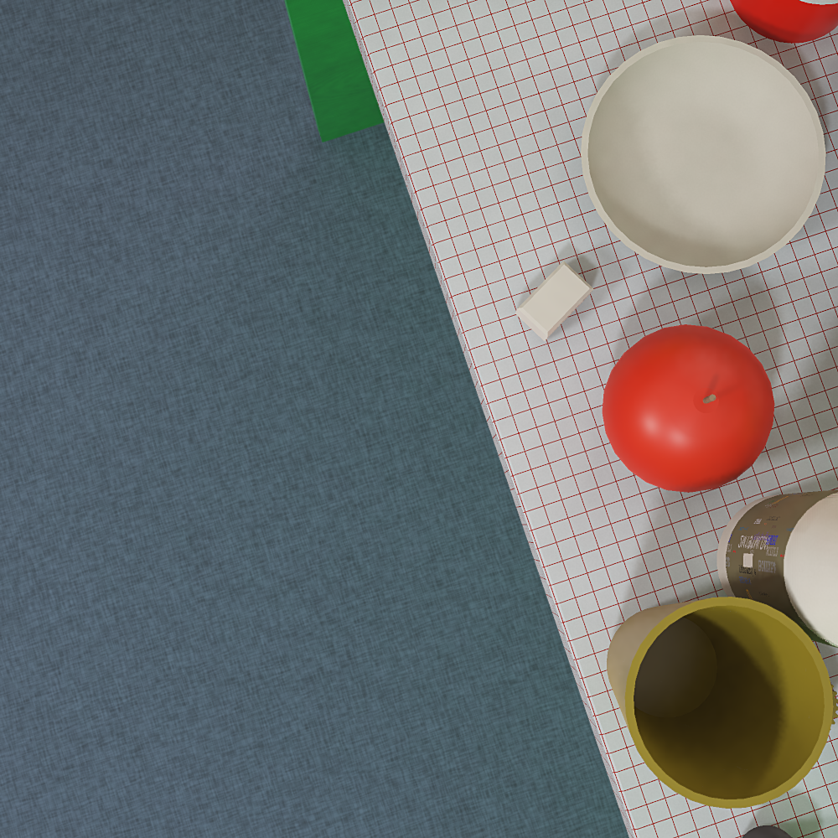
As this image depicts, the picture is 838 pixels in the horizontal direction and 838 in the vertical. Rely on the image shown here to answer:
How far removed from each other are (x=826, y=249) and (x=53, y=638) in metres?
1.104

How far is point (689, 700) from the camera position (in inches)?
19.66

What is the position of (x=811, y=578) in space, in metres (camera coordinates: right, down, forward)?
(0.134, 0.054, 0.394)

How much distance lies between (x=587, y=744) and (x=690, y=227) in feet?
3.173

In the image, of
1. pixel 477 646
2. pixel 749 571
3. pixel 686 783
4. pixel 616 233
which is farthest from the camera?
pixel 477 646

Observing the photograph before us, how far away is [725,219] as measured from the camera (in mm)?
518

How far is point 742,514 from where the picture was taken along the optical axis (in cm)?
49.9

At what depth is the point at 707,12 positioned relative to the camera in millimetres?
531

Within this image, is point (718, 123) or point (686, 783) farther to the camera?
point (718, 123)

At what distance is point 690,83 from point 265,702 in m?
1.021

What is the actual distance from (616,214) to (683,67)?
73mm

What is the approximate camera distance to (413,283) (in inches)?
55.53

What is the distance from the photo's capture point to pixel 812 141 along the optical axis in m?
0.503

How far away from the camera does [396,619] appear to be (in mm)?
1374

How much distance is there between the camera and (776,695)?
438 millimetres

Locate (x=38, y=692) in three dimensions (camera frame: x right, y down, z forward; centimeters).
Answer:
(-45.0, 32.3, 136.7)

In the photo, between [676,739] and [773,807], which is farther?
[773,807]
